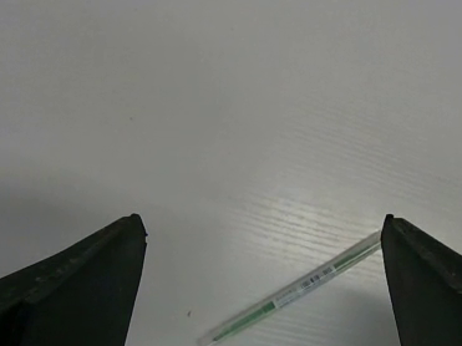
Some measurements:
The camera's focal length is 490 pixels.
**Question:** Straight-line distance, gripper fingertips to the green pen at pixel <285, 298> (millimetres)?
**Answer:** My estimate: 193 millimetres.

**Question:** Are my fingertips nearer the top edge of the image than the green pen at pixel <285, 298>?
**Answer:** Yes.

